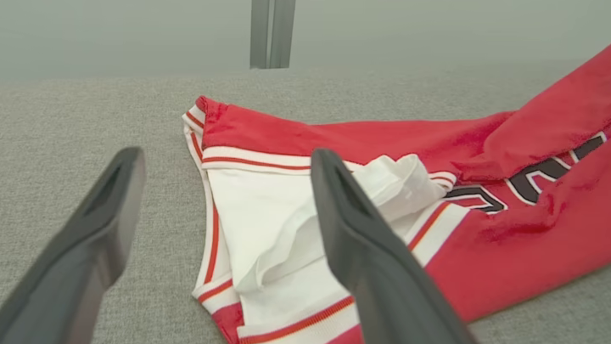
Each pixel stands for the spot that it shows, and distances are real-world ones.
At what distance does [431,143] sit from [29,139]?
0.32 m

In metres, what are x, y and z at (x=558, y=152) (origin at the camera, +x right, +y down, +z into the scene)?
(0.174, -0.015, 0.328)

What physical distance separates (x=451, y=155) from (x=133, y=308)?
0.25 meters

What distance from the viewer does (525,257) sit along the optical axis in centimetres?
26.2

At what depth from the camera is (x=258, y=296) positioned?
21.0 centimetres

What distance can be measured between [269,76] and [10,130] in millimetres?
268

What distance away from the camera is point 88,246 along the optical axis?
0.226 feet

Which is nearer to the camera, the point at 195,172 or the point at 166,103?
the point at 195,172

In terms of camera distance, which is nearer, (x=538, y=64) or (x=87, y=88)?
(x=87, y=88)

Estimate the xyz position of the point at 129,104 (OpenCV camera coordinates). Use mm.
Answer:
(-166, -63, 367)

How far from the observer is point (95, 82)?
414 mm

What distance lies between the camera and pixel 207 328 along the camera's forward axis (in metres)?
0.21

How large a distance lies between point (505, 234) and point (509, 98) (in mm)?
227

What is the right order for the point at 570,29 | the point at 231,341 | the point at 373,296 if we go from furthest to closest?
the point at 570,29 > the point at 231,341 > the point at 373,296

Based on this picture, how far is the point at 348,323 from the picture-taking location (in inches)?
8.22

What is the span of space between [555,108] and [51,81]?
18.37 inches

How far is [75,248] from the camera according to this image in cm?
6.7

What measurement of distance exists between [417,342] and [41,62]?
2.642 ft

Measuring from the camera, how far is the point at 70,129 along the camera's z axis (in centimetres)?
32.1

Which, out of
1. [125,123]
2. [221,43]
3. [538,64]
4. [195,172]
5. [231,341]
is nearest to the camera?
[231,341]

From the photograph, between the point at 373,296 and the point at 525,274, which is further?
the point at 525,274

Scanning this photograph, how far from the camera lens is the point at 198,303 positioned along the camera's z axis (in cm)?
21.7

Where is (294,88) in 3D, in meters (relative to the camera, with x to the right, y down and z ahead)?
(-0.012, -0.086, 0.429)
